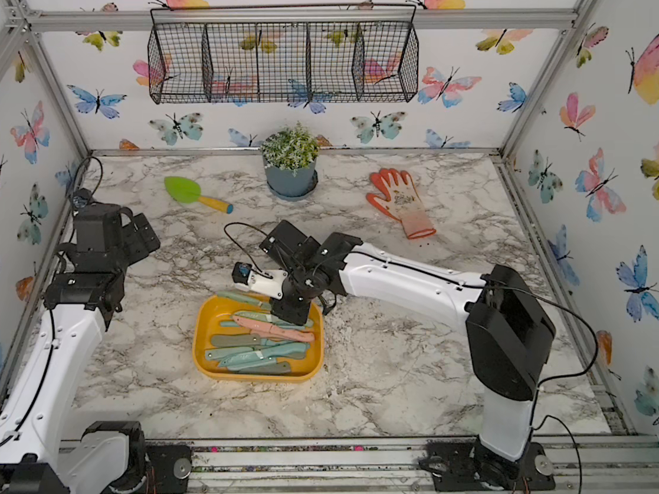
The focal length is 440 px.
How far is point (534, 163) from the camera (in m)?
1.15
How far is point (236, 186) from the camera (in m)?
1.16
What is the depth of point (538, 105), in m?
1.12
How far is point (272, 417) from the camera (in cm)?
81.0
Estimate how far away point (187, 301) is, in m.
0.95
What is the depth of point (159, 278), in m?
0.99
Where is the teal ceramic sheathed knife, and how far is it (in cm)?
(229, 359), 85.8 cm
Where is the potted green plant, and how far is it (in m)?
(290, 153), 1.013 m
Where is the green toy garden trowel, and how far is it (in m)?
(187, 191), 1.153 m
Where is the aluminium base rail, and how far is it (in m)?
(174, 470), 0.750 m
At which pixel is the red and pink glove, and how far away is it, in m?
(400, 198), 1.107 m
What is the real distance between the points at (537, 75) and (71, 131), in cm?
118.4
